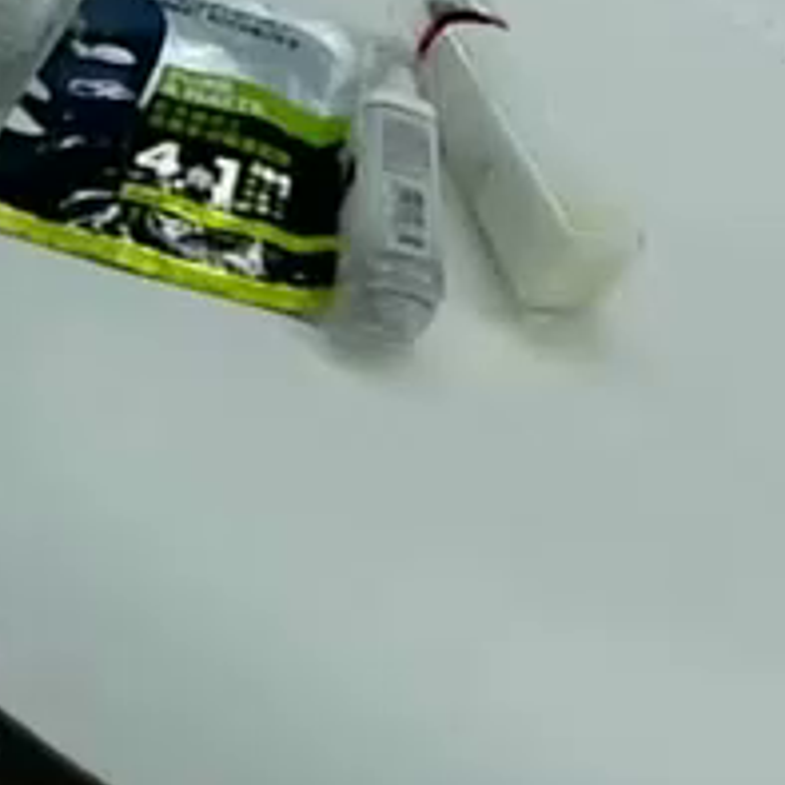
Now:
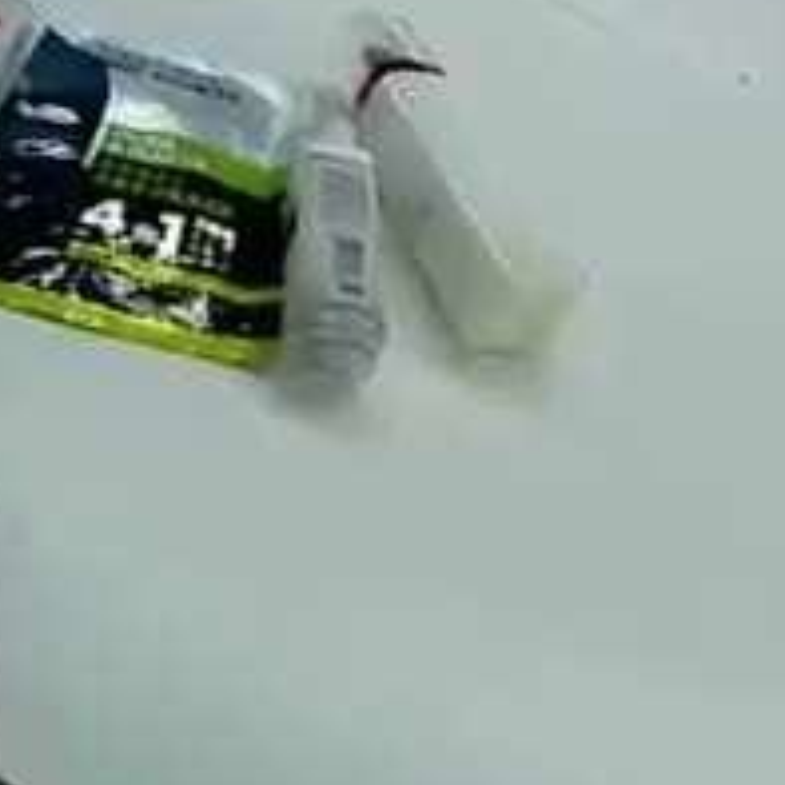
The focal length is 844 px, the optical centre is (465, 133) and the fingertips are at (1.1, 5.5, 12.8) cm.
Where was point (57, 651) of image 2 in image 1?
[90, 602]
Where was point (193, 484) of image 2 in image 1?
[241, 433]
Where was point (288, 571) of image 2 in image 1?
[335, 525]
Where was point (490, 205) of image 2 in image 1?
[550, 160]
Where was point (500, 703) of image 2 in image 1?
[539, 667]
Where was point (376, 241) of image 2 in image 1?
[437, 192]
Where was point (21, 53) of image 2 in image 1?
out of view
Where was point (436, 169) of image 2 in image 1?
[497, 123]
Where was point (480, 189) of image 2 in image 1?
[540, 143]
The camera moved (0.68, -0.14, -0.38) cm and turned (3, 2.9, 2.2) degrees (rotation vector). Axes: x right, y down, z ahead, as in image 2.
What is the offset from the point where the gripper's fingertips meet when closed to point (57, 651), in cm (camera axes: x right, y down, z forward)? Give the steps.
In image 1: (90, 602)
Lens distortion: too large to triangulate
Depth by eye ≈ 14.8 cm
Right of the camera ≈ -9.2 cm
Down from the camera ≈ 11.8 cm
From the fingertips = (right, down, depth) - fingertips = (-9.2, 11.8, 14.8) - (1.1, 5.5, 12.8) = (-10.3, 6.3, 2.0) cm
Would the fingertips close on that exact spot? no
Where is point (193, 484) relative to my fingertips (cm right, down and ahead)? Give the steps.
In image 1: (241, 433)
Lens distortion: too large to triangulate
Depth by eye ≈ 20.2 cm
Right of the camera ≈ -7.2 cm
Down from the camera ≈ 9.3 cm
From the fingertips = (right, down, depth) - fingertips = (-7.2, 9.3, 20.2) - (1.1, 5.5, 12.8) = (-8.3, 3.8, 7.4) cm
Would the fingertips close on that exact spot? no
